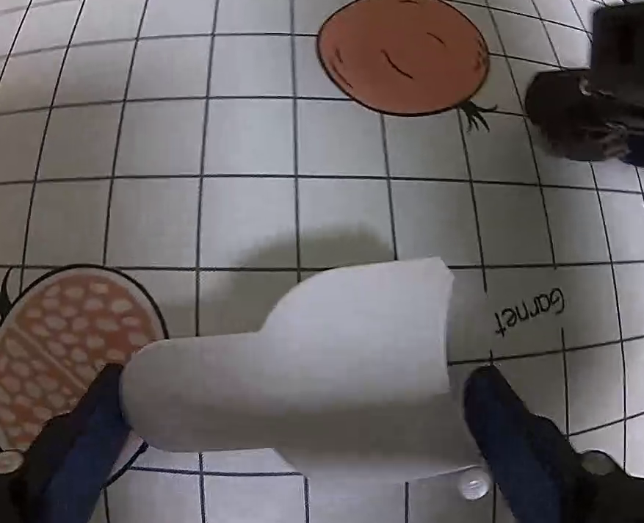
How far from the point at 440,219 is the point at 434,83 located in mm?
53

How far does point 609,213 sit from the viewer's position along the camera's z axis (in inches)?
5.85

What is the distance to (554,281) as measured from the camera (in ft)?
0.454

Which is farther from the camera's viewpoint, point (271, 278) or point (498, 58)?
point (498, 58)

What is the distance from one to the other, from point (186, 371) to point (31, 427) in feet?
0.192

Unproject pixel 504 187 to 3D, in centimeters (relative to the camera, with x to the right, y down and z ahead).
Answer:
(6.3, -2.5, 14.4)

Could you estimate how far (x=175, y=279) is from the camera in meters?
0.124

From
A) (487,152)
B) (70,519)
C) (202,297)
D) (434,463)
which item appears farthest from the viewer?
(487,152)

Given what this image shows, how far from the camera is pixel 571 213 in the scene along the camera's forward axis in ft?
0.478

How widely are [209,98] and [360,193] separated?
59 mm

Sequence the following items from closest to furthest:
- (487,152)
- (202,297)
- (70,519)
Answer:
(70,519), (202,297), (487,152)

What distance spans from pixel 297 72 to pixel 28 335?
0.402ft

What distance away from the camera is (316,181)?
136mm

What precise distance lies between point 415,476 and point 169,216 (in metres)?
0.100

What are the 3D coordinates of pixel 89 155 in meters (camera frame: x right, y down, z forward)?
(-0.075, -0.034, 0.129)

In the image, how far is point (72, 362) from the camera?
0.373ft

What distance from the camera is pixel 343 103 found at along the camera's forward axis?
0.472 feet

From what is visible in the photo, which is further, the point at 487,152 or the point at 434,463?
the point at 487,152

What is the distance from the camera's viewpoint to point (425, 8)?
16.0cm

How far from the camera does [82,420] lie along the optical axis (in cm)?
8.1

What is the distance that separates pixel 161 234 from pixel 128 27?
0.282ft

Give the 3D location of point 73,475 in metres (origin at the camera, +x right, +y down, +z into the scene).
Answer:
(-0.048, 0.042, 0.071)

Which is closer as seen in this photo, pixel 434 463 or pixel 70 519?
pixel 70 519
